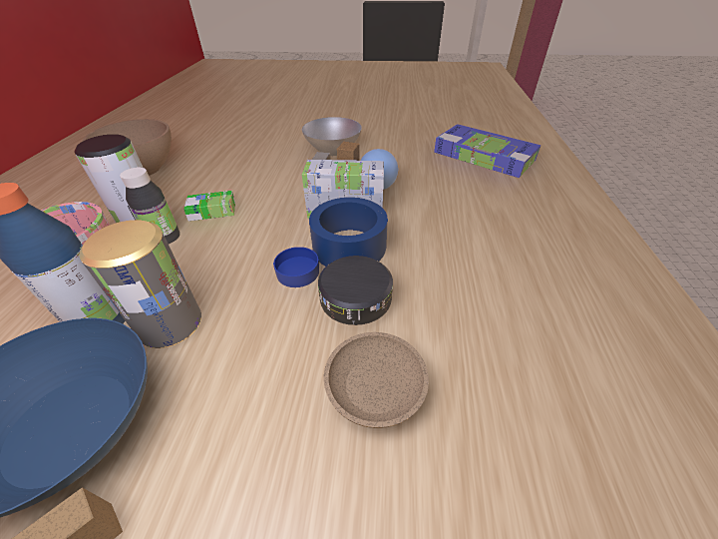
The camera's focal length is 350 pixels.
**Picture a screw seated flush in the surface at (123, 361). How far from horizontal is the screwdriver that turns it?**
Around 40 degrees

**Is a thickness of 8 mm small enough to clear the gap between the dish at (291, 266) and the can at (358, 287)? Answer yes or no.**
Yes

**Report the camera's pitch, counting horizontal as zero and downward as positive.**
Around 43 degrees

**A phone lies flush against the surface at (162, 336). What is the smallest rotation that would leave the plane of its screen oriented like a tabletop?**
Around 90 degrees

